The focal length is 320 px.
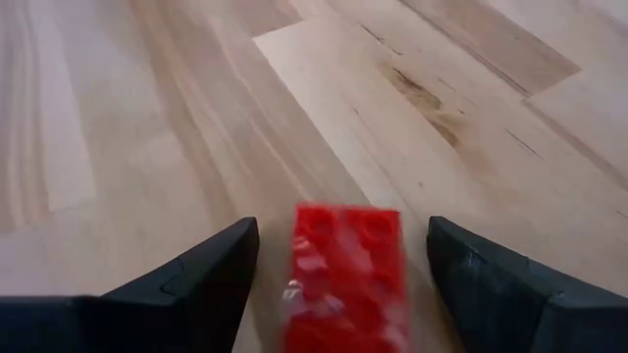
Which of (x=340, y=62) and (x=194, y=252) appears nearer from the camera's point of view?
(x=194, y=252)

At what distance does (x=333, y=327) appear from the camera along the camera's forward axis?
3.18 inches

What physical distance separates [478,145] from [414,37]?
6.4 cm

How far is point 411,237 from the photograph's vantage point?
4.03 inches

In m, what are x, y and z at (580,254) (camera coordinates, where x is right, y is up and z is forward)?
(0.084, -0.024, 0.100)

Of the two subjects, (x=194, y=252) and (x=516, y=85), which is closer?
(x=194, y=252)

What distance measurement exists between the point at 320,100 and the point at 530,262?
91 mm

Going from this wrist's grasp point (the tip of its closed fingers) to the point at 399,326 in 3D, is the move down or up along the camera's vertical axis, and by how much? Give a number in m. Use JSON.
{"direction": "down", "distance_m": 0.019}

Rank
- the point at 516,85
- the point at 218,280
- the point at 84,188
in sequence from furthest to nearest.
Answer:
the point at 516,85, the point at 84,188, the point at 218,280

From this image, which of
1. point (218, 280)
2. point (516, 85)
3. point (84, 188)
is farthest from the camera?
point (516, 85)

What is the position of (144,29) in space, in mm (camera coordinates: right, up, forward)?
(-83, 72, 152)

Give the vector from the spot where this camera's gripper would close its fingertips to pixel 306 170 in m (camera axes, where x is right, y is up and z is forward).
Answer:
(-0.013, 0.022, 0.005)

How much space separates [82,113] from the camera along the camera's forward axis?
0.127 meters

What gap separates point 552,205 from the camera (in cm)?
10.8

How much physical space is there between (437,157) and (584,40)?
10.6 cm

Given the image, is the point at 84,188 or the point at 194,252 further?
the point at 84,188

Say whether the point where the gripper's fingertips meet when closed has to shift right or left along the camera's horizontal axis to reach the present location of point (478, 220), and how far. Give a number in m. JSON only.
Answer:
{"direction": "right", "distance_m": 0.044}

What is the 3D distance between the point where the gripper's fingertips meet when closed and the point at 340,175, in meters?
0.021

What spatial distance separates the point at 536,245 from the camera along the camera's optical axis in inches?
3.99

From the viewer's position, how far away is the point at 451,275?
9.0 cm

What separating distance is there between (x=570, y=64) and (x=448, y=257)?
0.119 m

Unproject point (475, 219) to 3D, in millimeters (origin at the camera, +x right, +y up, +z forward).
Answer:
(53, -13, 106)

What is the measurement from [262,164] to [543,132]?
4.31 inches

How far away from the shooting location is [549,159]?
117mm

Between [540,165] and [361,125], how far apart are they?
6.7 cm

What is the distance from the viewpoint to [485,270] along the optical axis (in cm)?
7.5

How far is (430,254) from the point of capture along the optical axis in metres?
0.101
